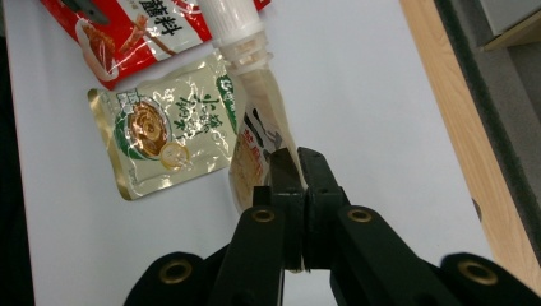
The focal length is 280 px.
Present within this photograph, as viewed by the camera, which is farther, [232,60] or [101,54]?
[101,54]

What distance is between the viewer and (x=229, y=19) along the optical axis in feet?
0.289

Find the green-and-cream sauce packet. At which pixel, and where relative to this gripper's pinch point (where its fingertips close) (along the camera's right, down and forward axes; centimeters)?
(169, 130), offset (-11.4, -2.9, 17.6)

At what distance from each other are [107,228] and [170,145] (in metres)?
0.100

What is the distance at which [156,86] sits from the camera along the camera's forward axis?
0.972ft

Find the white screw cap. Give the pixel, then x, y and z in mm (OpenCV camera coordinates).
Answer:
[232, 19], at (-12, -42, 88)

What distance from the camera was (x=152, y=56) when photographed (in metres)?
0.305

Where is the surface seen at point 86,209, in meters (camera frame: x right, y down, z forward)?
(-0.180, 0.056, 0.269)

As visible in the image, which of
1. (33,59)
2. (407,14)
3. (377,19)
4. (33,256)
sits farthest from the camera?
(407,14)

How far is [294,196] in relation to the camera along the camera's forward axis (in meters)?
0.078

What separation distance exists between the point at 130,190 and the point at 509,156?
1458 millimetres

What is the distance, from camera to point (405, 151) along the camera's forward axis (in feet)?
1.169

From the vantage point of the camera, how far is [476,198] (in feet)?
1.266

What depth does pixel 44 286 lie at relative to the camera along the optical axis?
0.249m

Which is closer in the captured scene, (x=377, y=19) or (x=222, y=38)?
(x=222, y=38)

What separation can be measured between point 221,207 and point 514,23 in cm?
146.7

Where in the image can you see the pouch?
(258,137)

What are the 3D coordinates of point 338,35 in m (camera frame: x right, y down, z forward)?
(0.094, -0.160, 0.375)

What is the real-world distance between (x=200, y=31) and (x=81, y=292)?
0.299 meters

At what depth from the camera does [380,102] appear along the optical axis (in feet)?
1.197
